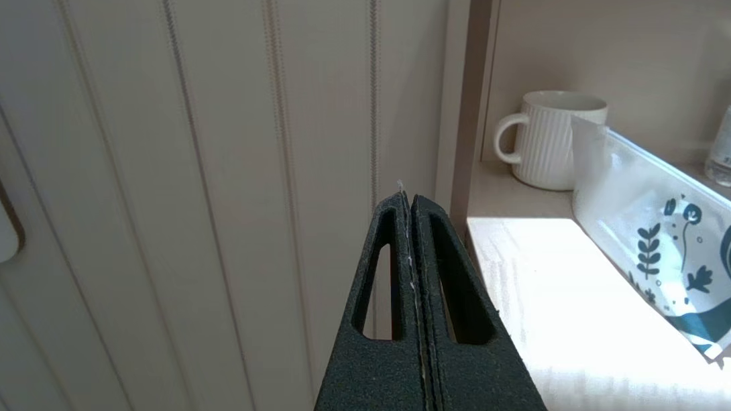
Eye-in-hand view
How far into the scene is the spot at pixel (308, 125), counting from the camera? Roughly is fine. Looks like 17 inches.
How far into the scene is the spot at pixel (620, 13), counting from the camera? Roughly is fine. Looks like 20 inches.
How far into the scene is the spot at pixel (650, 141), counting from the camera? Roughly is fine. Looks like 22 inches.
How far into the scene is the spot at pixel (18, 179), counting from the camera? Roughly is fine. Looks like 19 inches.
How far into the scene is the spot at pixel (317, 110), counting from the camera? Roughly is fine. Looks like 16 inches.
How far into the scene is the spot at pixel (192, 276), counting from the camera? Roughly is fine. Looks like 21 inches.
